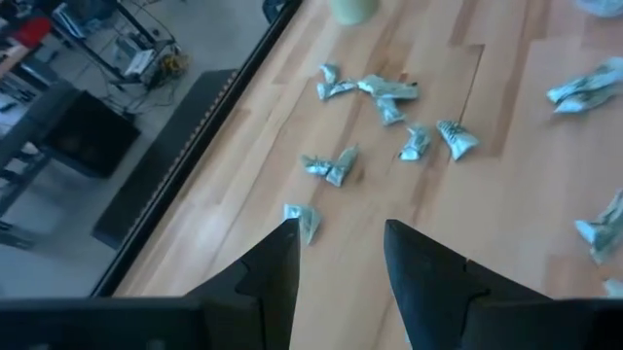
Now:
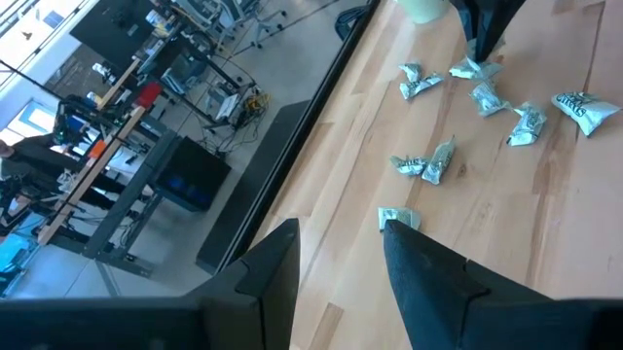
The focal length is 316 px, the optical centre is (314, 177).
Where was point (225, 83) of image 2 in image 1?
[138, 34]
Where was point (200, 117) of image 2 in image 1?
[104, 69]
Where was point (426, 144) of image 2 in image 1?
[334, 147]
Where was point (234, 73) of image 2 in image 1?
[149, 24]
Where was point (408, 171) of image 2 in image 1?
[315, 171]
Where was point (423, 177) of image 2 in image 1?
[327, 179]
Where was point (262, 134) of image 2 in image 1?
[179, 99]
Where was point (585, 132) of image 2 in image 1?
[454, 157]
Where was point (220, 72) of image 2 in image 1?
[132, 20]
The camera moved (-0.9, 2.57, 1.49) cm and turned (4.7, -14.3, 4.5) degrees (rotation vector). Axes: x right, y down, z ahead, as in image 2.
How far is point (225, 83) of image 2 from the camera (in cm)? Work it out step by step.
Same point in image 1: (138, 34)
Lens distortion: small
Without the rotation = (138, 34) rotated by (-4.7, 14.3, -4.5) degrees = (226, 86)
Disparity in y = 86 - 83 = 3 px, too small to triangulate
Estimated depth ≈ 360.4 cm
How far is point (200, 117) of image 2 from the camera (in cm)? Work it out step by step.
Same point in image 1: (104, 69)
Lens distortion: small
Without the rotation = (104, 69) rotated by (-4.7, 14.3, -4.5) degrees = (201, 120)
Disparity in y = 120 - 117 = 3 px, too small to triangulate
Estimated depth ≈ 355.4 cm
